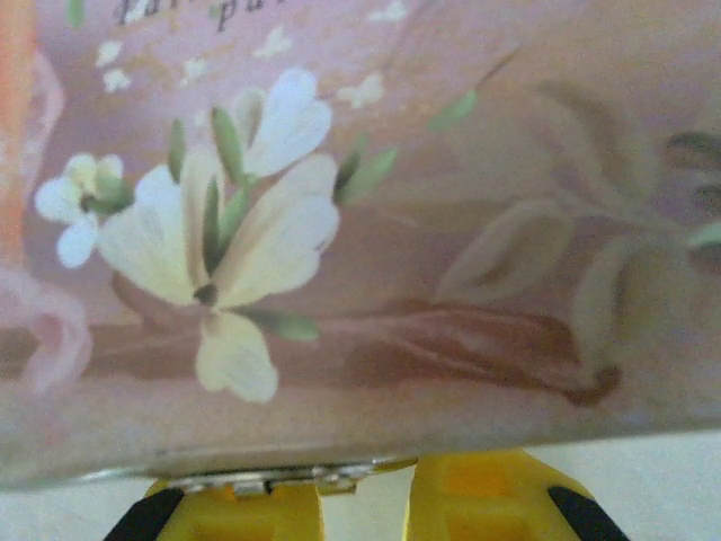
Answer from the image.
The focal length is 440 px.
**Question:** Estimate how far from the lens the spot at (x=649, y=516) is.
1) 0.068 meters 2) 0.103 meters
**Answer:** 2

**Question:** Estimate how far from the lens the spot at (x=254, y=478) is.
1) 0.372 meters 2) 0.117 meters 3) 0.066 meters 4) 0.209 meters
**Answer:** 3

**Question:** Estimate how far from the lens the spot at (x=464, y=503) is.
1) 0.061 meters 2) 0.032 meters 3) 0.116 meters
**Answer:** 1

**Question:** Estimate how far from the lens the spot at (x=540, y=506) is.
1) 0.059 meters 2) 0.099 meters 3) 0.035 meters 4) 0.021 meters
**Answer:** 1

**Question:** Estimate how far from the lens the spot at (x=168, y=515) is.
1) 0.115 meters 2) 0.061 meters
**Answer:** 2

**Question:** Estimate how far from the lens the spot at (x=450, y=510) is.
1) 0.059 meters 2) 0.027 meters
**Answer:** 1

